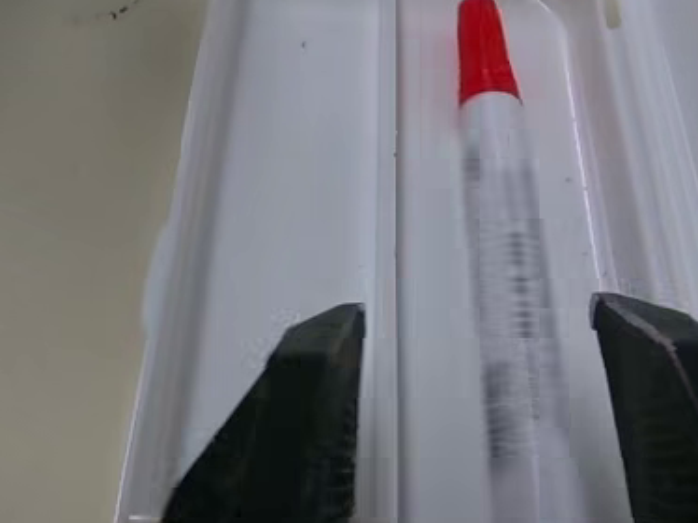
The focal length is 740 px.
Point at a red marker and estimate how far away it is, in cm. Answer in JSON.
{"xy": [517, 307], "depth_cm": 13.0}
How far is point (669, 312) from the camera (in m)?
0.089
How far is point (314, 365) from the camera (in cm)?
7.7
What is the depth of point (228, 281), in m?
0.131
